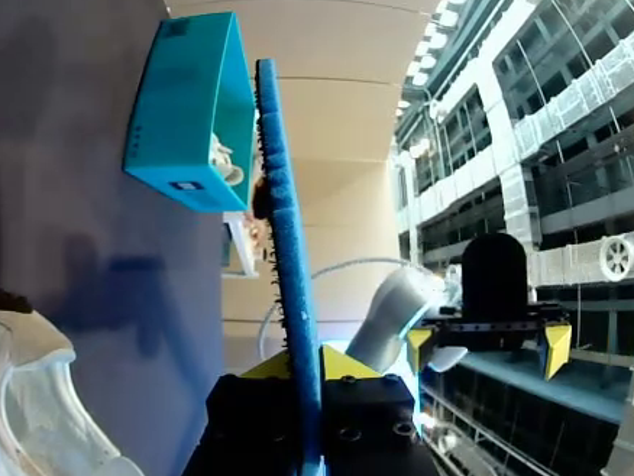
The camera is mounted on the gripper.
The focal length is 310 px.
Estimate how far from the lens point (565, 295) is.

About 4.03 metres

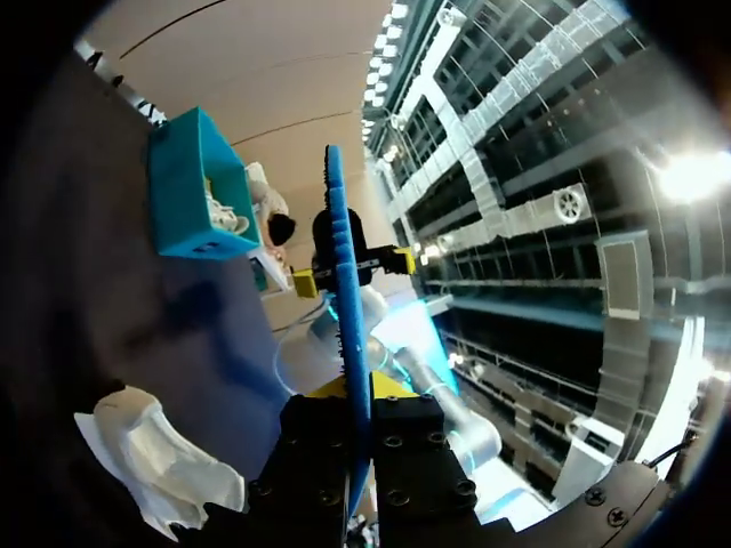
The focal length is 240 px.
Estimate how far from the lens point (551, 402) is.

About 4.12 metres

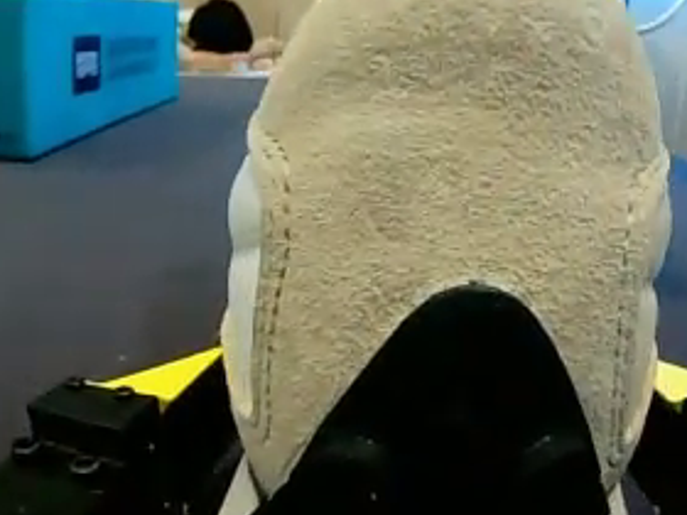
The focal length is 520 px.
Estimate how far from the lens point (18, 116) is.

About 0.36 metres

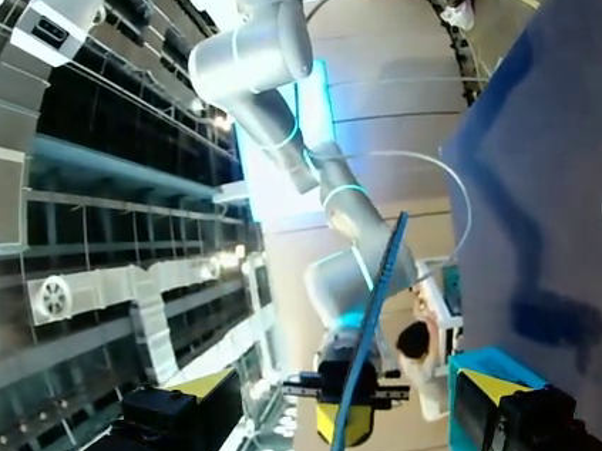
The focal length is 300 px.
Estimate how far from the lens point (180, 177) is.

About 6.22 metres

